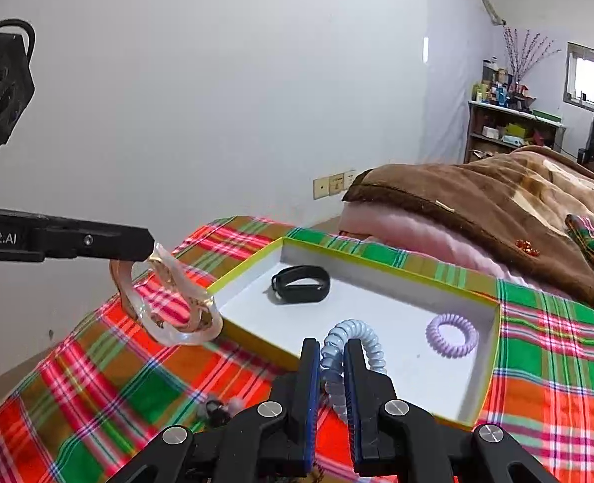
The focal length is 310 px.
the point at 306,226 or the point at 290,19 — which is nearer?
the point at 290,19

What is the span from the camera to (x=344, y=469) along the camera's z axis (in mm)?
168

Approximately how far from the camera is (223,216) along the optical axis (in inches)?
43.99

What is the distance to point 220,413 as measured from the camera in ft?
0.67

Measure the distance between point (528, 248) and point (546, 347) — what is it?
0.949 ft

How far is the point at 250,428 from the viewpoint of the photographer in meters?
0.07

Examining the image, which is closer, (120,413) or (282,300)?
(120,413)

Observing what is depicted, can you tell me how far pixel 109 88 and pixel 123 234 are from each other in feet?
2.81

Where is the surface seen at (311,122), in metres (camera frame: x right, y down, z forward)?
(0.049, -0.485, 1.191)

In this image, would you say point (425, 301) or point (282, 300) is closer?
point (425, 301)

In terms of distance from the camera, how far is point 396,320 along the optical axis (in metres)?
0.29

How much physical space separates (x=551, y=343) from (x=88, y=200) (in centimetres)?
110.4

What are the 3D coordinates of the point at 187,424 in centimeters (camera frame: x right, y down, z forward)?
(-9.4, 14.5, 20.7)

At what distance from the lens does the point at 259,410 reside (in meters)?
0.07

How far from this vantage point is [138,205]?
904 millimetres

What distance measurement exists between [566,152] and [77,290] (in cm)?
299.5

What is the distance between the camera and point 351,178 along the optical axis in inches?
56.59
